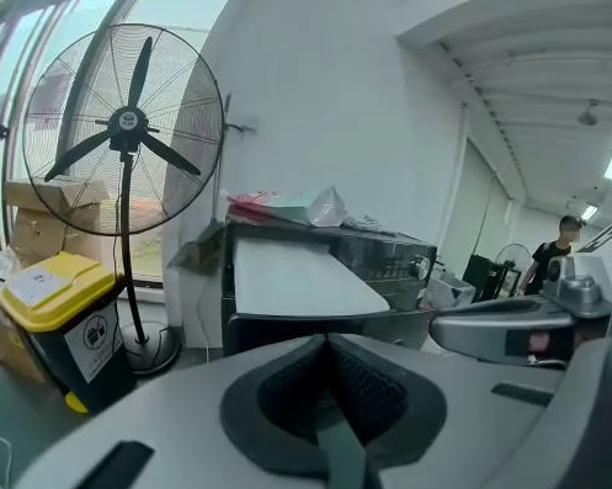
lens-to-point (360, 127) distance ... 102.7cm
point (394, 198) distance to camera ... 129.7cm
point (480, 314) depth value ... 9.7cm
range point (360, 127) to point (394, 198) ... 58.1cm
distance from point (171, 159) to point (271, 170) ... 47.7cm
